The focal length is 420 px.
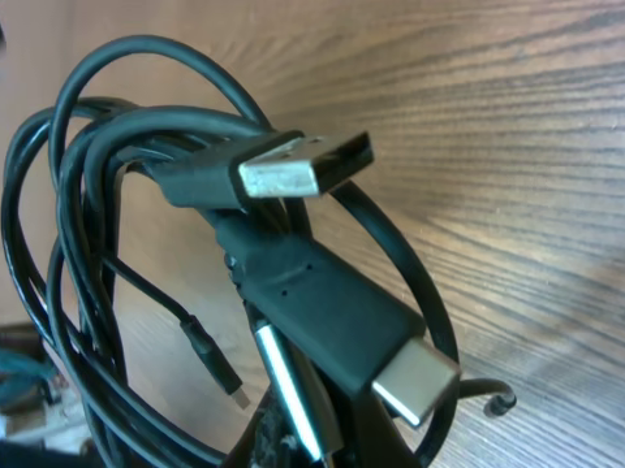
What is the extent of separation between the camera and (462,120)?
25.0 cm

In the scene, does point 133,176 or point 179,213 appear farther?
point 133,176

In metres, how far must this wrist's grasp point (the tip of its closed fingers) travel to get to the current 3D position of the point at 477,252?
0.176

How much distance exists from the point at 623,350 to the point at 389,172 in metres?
0.166

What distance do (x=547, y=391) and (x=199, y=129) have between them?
0.216m

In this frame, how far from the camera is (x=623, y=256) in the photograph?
19.2cm

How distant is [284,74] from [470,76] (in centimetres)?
17.2

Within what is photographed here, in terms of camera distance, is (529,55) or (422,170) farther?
(422,170)

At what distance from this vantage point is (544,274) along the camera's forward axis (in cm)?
21.7

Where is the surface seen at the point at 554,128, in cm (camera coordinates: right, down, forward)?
(12.8, -5.6, 21.5)

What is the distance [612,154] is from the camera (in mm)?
196

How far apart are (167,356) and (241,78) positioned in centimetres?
32.3

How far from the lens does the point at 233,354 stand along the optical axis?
0.409 meters

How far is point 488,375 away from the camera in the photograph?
0.237 meters

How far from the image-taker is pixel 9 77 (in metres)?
0.733

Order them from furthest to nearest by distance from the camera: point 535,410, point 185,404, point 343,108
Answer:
point 185,404, point 343,108, point 535,410

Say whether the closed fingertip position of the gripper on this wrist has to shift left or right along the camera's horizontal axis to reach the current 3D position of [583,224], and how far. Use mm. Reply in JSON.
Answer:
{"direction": "right", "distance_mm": 132}

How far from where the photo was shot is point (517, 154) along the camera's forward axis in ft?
0.746

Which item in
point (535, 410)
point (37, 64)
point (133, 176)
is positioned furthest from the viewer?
point (37, 64)

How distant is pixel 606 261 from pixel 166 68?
496 millimetres

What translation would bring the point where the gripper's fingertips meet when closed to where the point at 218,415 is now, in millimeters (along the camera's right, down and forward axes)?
(-98, 147, 331)

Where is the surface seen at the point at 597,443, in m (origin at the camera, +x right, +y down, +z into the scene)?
(0.140, 0.104, 0.199)

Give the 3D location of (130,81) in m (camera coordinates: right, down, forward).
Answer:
(-0.244, -0.207, 0.582)

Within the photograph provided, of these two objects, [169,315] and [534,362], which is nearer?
[534,362]

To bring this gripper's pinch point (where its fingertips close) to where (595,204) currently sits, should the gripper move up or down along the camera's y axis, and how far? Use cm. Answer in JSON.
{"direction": "up", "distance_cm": 4.9}

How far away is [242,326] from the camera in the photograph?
15.70 inches

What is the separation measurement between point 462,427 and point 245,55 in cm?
35.9
